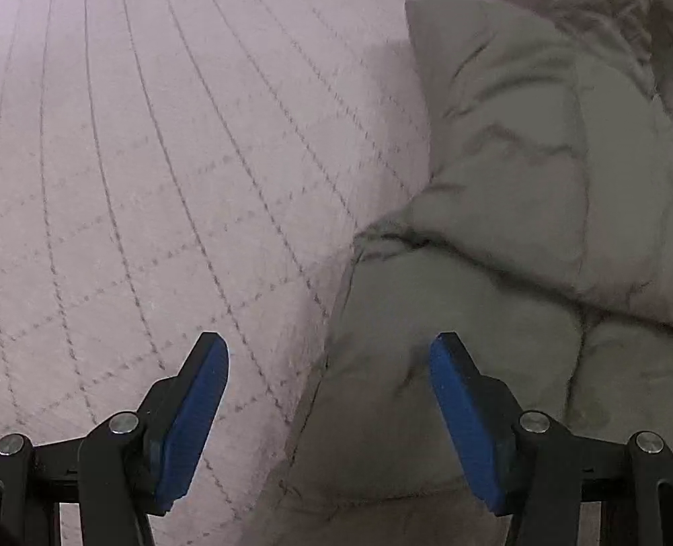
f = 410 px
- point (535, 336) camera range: 0.137 m
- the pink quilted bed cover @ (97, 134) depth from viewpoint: 0.184 m
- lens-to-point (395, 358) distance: 0.129 m
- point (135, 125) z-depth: 0.190 m
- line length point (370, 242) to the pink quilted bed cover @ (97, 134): 0.156 m
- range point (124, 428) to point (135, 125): 0.172 m
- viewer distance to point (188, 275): 0.161 m
